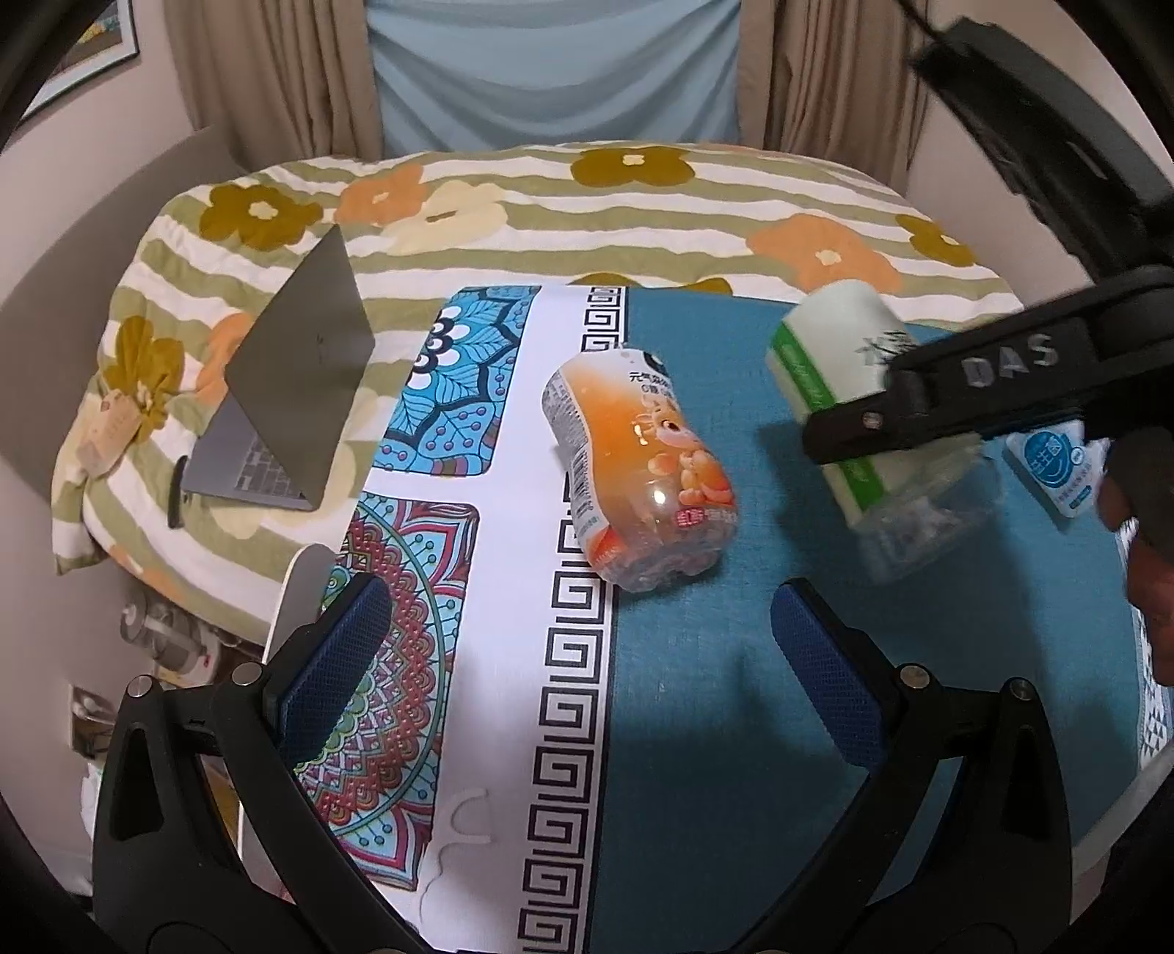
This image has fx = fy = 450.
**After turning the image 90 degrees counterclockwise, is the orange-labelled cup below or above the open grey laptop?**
above

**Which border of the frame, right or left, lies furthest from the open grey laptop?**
right

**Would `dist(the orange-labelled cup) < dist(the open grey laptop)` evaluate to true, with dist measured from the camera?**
yes

